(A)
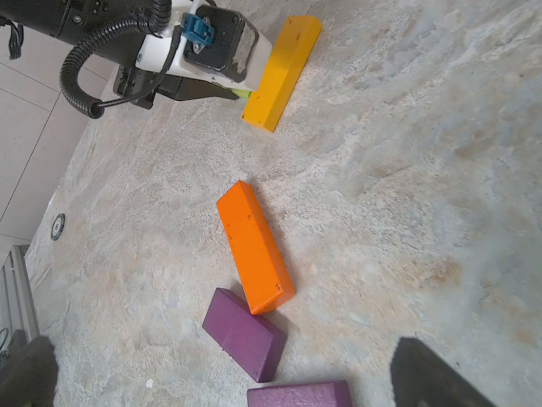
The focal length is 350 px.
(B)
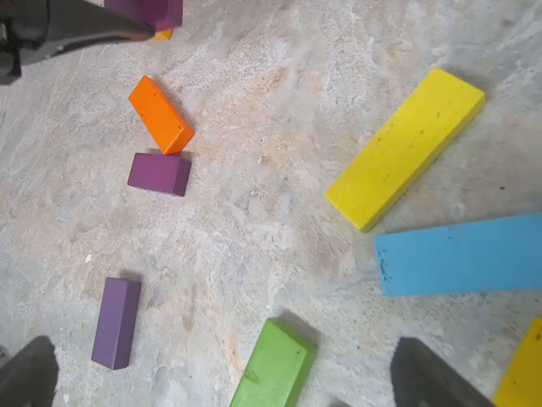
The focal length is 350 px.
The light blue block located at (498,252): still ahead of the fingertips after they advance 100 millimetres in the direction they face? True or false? False.
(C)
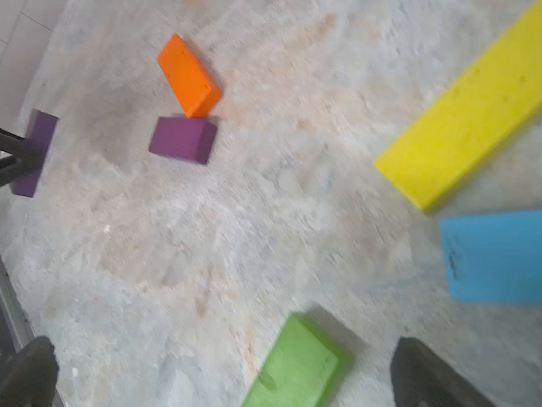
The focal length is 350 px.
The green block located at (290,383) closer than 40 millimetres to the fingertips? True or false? False.
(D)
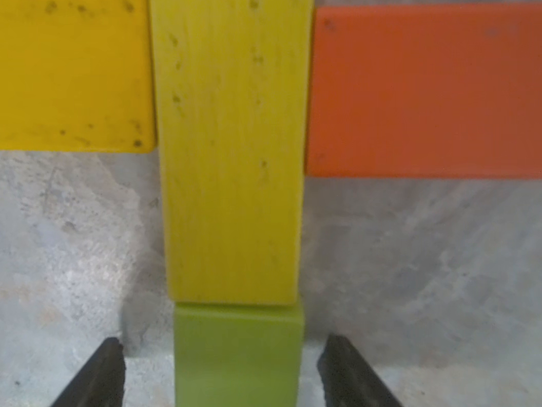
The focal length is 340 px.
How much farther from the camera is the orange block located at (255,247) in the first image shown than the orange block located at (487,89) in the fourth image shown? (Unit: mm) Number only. 181
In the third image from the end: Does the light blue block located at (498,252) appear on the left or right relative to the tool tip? right
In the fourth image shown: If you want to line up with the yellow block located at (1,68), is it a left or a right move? left
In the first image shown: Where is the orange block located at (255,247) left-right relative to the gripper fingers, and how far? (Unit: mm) 21 to the right
